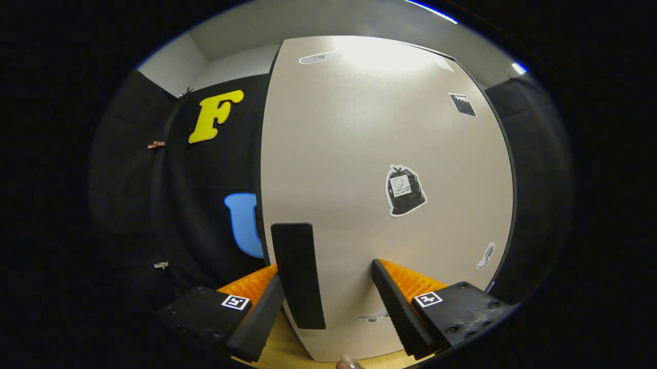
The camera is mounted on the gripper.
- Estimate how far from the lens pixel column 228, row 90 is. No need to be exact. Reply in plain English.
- Measured from the camera, pixel column 228, row 90 is 59 centimeters away.
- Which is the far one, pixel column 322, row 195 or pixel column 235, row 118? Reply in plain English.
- Checking pixel column 322, row 195 against pixel column 235, row 118, the farther from the camera turns out to be pixel column 235, row 118.
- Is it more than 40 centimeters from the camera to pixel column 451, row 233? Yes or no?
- no
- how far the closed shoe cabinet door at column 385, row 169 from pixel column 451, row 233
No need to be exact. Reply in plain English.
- Taking depth into account, the closed shoe cabinet door at column 385, row 169 and pixel column 451, row 233 are 12 centimeters apart.
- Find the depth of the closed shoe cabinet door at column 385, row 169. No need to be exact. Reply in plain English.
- Seen from the camera, the closed shoe cabinet door at column 385, row 169 lies at a depth of 15 centimeters.
